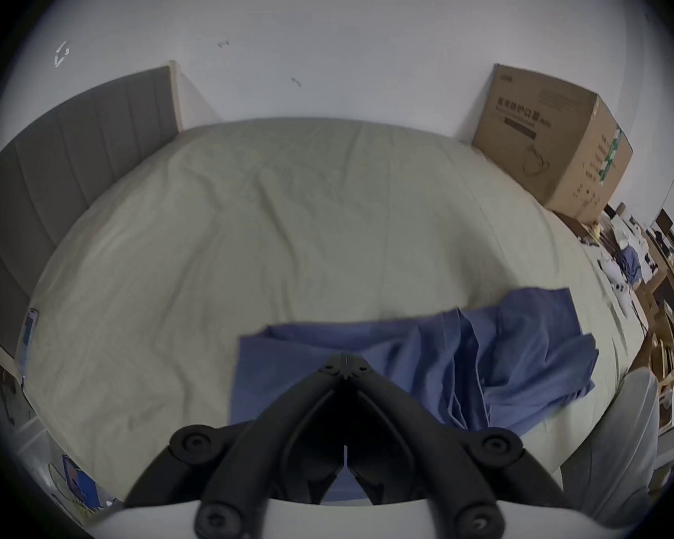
What is the range offset of the spot at x=261, y=203 behind the spot at x=480, y=419? (Unit: meters) Reply in plain English. -> Just about 0.197 m.
In this picture, how far from the camera is the spot at x=194, y=365? (Unit: meters) Reply in plain English. -> It's about 0.171 m away.
depth of the spot at x=334, y=71
(Unit: meters) Reply in plain English. -> The spot at x=334, y=71 sits about 0.667 m away.
The spot at x=202, y=273 and the spot at x=178, y=152: which of them is farther from the lens? Reply in plain English. -> It's the spot at x=178, y=152.
